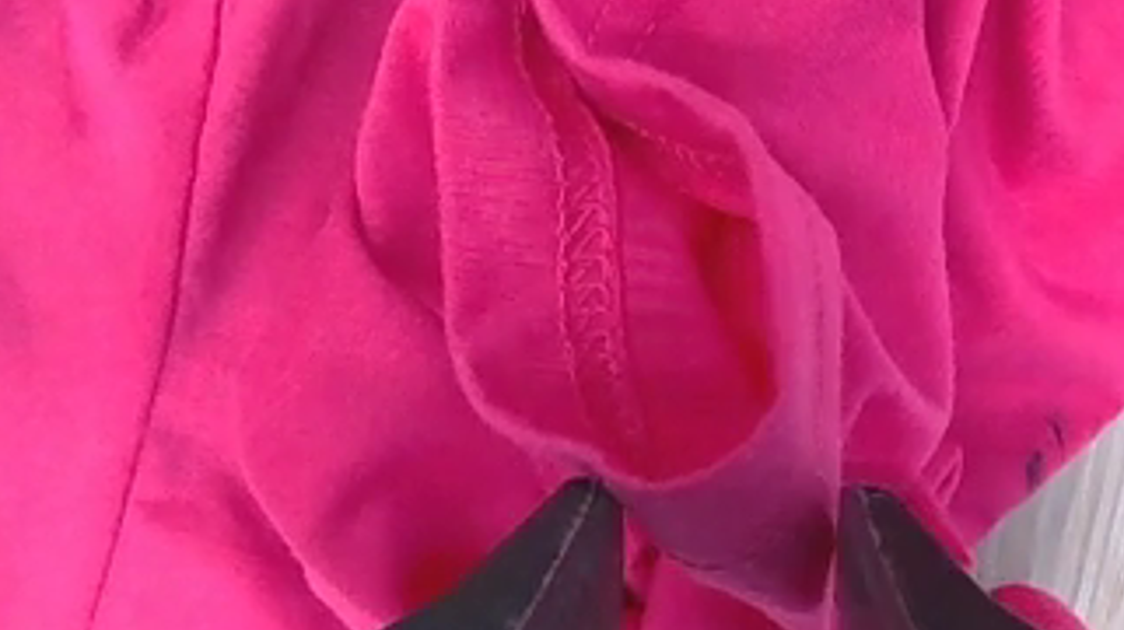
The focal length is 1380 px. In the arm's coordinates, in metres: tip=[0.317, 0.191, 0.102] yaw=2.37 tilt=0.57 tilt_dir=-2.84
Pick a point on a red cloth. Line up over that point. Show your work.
Red cloth: at (796, 15)
Where the gripper would land: (718, 513)
Error right in the image ≈ 0.026 m
Error up in the image ≈ 0.045 m
Image right, in the arm's axes = (cos(yaw), sin(yaw)) = (cos(2.37), sin(2.37)) = (-0.717, 0.697)
Image up, in the arm's axes = (-sin(yaw), cos(yaw)) = (-0.697, -0.717)
Move = error right · image right + error up · image up = 0.026 · (-0.717, 0.697) + 0.045 · (-0.697, -0.717) = (-0.050, -0.014) m
Target = tip + move = (0.317, 0.191) + (-0.050, -0.014) = (0.267, 0.177) m
Distance to move = √((-0.050)² + (-0.014)²) = 0.052 m
Lined up before moving (within 0.02 m)? 0.052 ≥ 0.02, so no
